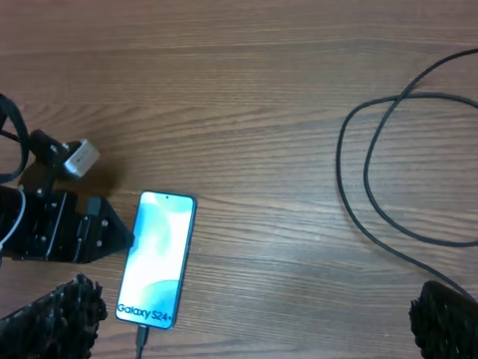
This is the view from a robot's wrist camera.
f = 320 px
the phone length estimate	6.2 inches.
the phone depth estimate	15.8 inches.
